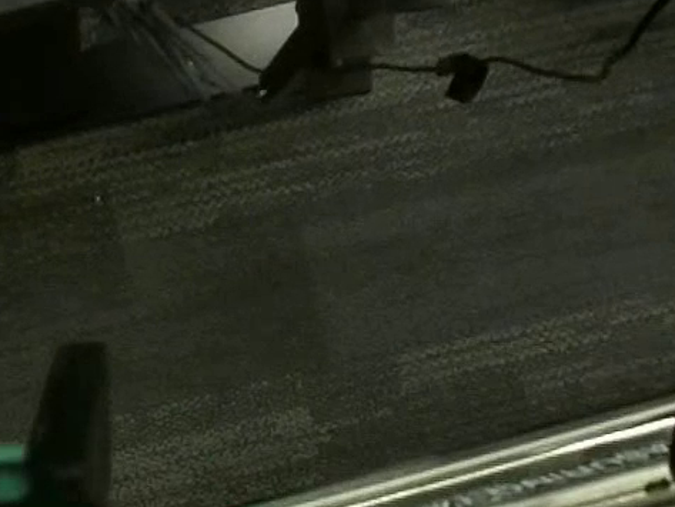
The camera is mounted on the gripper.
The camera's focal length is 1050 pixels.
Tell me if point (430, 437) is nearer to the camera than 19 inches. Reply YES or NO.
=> NO
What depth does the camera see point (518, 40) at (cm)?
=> I'd estimate 120.4 centimeters.
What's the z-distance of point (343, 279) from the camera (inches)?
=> I'd say 44.7 inches.
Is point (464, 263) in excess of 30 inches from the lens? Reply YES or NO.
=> YES
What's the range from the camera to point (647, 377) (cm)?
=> Estimated at 119.4 centimeters.
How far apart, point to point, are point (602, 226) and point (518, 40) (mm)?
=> roughly 224 millimeters
